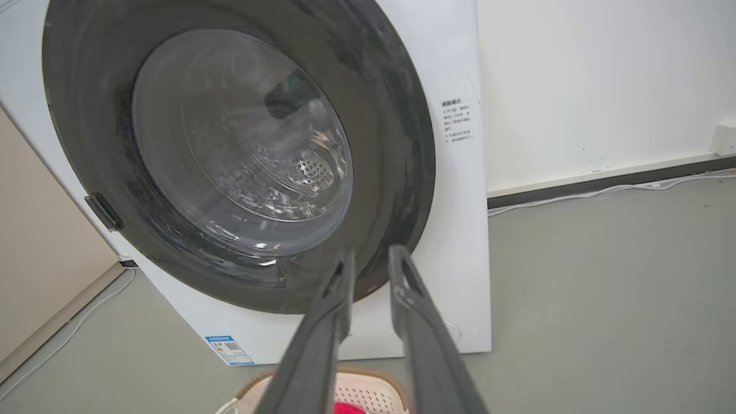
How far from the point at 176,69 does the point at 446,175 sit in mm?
332

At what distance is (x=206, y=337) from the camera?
55.2cm

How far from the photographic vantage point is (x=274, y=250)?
1.311 ft

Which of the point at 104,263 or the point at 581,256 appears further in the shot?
the point at 104,263

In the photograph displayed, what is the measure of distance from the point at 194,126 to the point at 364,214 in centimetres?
25.4

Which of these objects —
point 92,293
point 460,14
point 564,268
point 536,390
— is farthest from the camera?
point 92,293

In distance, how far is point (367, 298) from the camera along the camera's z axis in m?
0.437

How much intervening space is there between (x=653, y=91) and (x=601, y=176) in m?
0.264

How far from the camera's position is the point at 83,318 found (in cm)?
88.6

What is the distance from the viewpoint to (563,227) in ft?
2.488

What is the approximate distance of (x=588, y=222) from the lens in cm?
75.6

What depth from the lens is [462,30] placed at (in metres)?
0.249

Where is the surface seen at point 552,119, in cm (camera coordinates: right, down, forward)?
(52.7, -25.6, 79.3)

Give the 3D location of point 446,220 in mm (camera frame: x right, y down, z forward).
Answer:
(99, 15, 355)

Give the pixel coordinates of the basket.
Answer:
(368, 393)

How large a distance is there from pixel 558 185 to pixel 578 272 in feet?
1.182

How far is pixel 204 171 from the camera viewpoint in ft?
1.293

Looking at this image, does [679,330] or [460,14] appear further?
[679,330]
